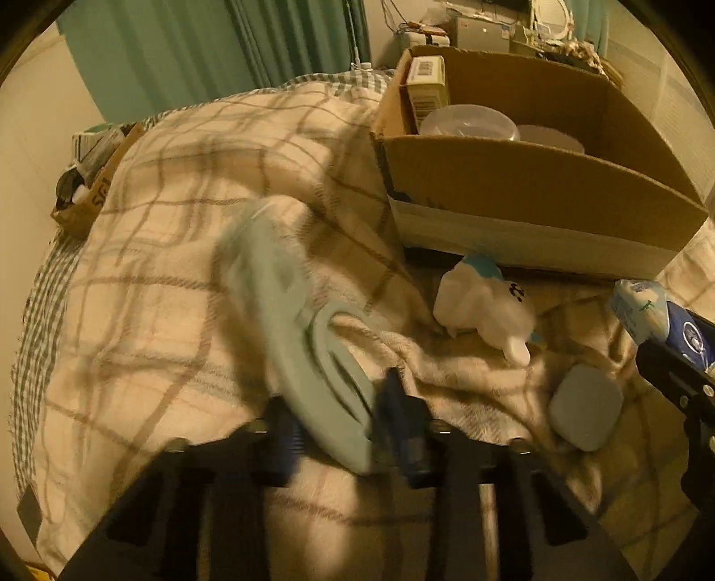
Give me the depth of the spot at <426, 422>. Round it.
8 centimeters
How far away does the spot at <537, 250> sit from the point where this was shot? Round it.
11 centimeters
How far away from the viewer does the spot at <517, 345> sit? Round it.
11 centimeters
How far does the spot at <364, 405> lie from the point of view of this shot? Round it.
9 centimeters
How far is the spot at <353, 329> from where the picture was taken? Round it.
11 centimeters
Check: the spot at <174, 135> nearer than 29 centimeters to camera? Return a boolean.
true
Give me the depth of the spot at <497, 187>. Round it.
9 centimeters
